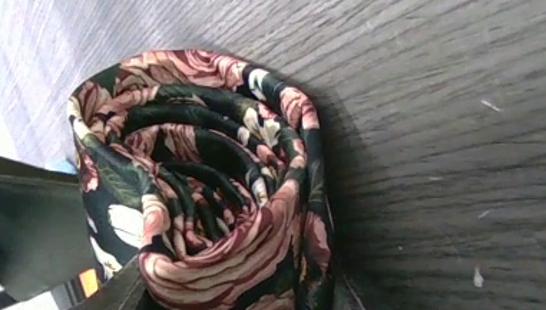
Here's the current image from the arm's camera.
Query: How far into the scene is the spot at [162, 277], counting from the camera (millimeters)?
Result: 115 millimeters
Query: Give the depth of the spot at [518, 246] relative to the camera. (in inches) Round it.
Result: 4 inches
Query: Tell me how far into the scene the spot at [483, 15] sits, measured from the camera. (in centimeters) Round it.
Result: 9 centimeters
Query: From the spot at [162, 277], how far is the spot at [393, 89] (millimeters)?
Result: 56 millimeters
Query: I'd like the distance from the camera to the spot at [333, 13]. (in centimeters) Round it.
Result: 12 centimeters
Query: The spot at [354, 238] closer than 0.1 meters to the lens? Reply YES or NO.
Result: NO
